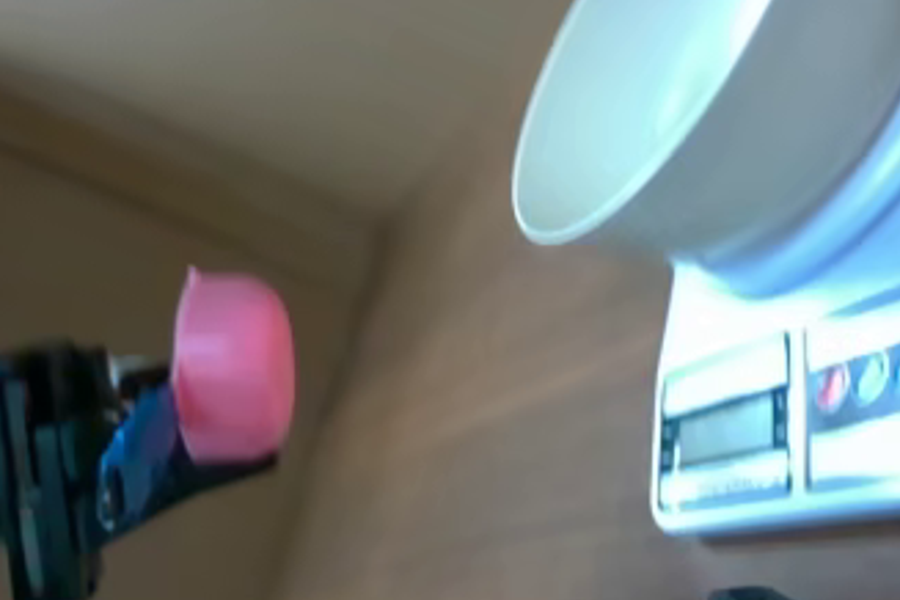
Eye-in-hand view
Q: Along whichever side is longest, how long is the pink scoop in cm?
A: 6.8
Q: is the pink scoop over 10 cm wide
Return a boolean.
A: False
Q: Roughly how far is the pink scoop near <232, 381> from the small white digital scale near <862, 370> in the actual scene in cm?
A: 20.1
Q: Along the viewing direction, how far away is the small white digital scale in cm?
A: 26.7
